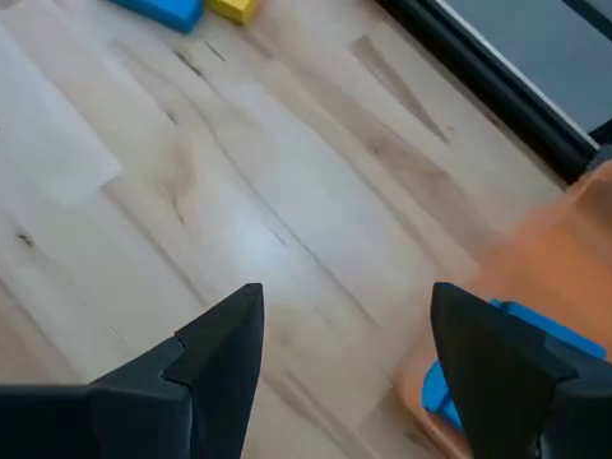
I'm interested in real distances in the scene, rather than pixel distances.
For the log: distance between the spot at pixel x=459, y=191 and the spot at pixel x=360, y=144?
~3.0 inches
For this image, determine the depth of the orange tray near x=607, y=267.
Around 11.1 inches.
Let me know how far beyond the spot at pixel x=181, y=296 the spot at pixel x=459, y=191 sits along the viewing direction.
Looks like 1.5 inches.
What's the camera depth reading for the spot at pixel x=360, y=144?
Around 11.4 inches.
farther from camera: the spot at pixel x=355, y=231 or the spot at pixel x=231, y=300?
That would be the spot at pixel x=355, y=231.
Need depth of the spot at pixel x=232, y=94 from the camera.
About 11.4 inches from the camera.
